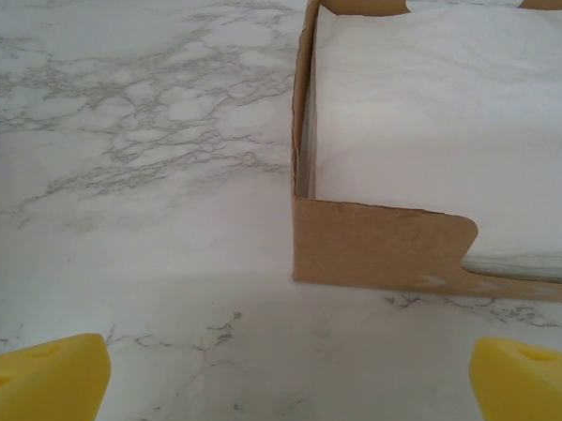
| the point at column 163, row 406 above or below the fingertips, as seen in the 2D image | Below. |
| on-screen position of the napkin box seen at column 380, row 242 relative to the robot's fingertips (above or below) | Above. |
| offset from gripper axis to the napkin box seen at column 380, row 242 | 3.2cm right and 0.7cm up. |
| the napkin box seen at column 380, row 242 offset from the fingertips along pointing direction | 4.7cm. |
